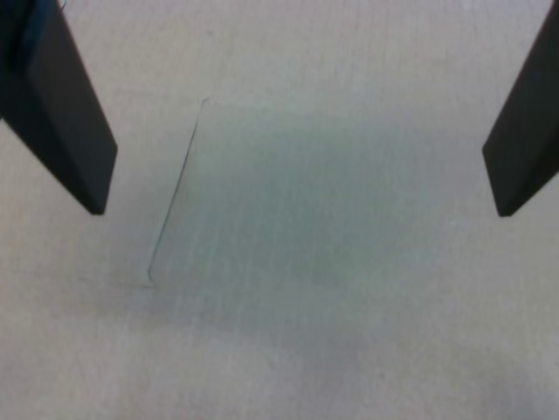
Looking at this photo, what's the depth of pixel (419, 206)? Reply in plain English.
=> The distance between the camera and pixel (419, 206) comes out to 0.186 metres.
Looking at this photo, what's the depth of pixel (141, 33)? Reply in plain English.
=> The distance between the camera and pixel (141, 33) comes out to 0.235 metres.
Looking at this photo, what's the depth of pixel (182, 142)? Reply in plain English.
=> The distance between the camera and pixel (182, 142) comes out to 0.200 metres.
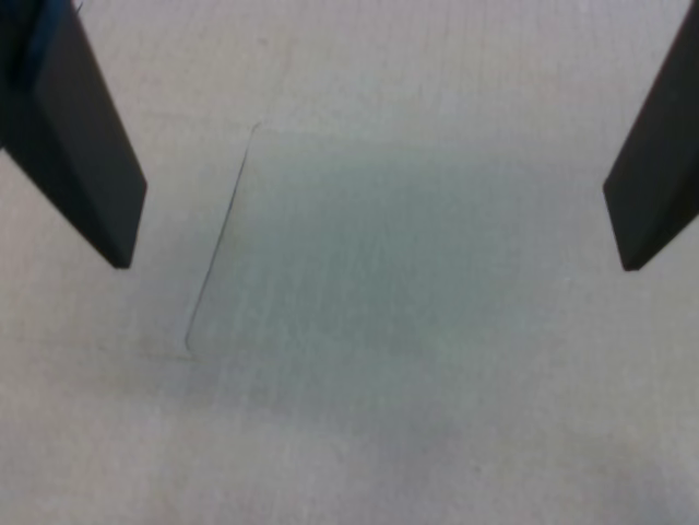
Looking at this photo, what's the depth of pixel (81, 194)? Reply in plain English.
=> The distance between the camera and pixel (81, 194) comes out to 0.097 metres.
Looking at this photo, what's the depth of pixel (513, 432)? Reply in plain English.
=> The distance between the camera and pixel (513, 432) comes out to 0.158 metres.
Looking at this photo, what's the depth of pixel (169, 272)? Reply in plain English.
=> The distance between the camera and pixel (169, 272) comes out to 0.181 metres.
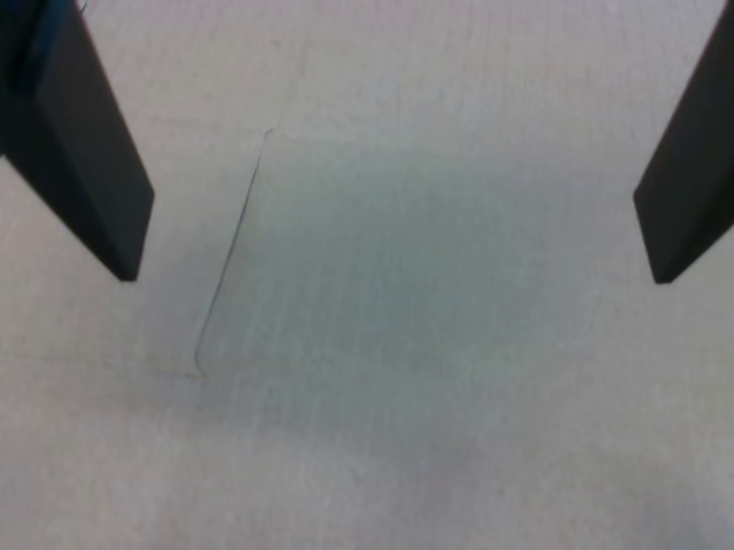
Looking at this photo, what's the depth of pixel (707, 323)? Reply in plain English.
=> The distance between the camera and pixel (707, 323) comes out to 0.178 metres.
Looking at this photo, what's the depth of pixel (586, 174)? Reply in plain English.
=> The distance between the camera and pixel (586, 174) comes out to 0.206 metres.
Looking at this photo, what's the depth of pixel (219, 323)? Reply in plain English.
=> The distance between the camera and pixel (219, 323) comes out to 0.175 metres.
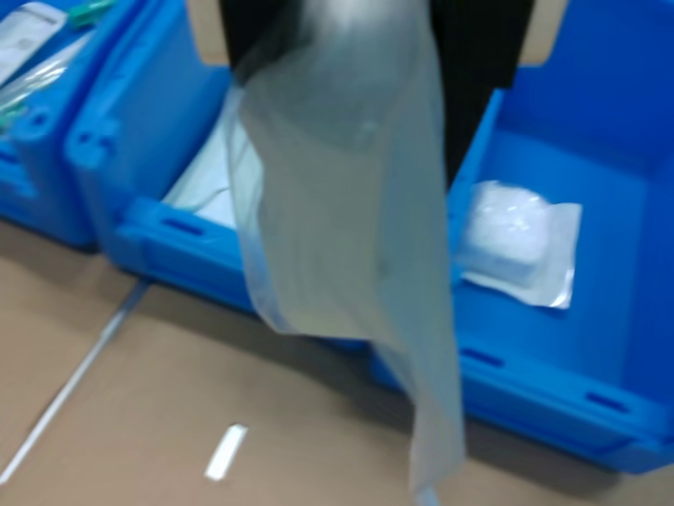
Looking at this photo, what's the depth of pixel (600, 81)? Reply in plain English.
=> The distance between the camera and pixel (600, 81) comes out to 0.420 metres.
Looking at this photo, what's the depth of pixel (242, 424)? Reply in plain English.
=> The distance between the camera and pixel (242, 424) comes out to 0.319 metres.
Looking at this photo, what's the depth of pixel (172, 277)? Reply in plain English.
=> The distance between the camera and pixel (172, 277) comes out to 0.338 metres.
